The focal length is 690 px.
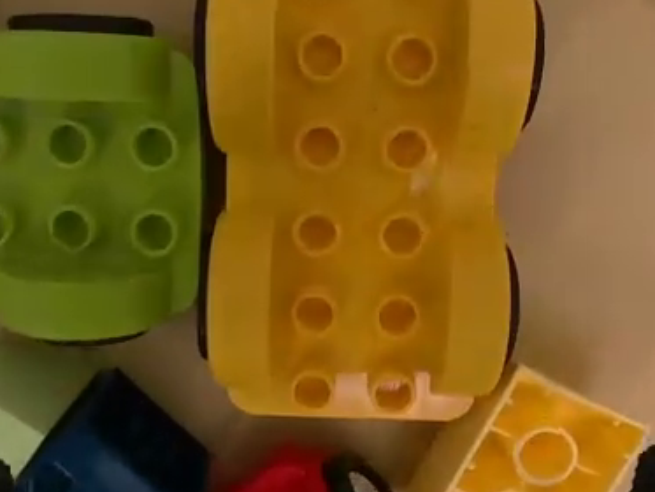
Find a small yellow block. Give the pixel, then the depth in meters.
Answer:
[525, 482], 0.145 meters

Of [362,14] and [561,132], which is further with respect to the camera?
[561,132]

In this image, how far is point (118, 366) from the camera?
6.36 inches

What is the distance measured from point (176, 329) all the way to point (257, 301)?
38 millimetres

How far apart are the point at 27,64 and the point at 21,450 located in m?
0.074

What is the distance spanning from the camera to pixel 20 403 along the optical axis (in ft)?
0.446

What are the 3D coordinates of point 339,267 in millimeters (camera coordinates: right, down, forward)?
(2, 4, 134)

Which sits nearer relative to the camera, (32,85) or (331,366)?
(32,85)

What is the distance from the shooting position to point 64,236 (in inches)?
5.06

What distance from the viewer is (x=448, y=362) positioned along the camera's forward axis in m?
0.130

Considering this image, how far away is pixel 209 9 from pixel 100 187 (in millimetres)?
38

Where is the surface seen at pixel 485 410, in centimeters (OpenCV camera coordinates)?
(3.3, 3.4, 14.4)

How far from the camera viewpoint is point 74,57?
11.7 centimetres

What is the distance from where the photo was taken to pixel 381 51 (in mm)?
125

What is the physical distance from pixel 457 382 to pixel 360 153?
4.7 centimetres

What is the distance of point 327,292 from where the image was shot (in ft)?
0.441

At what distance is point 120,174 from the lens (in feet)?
0.416
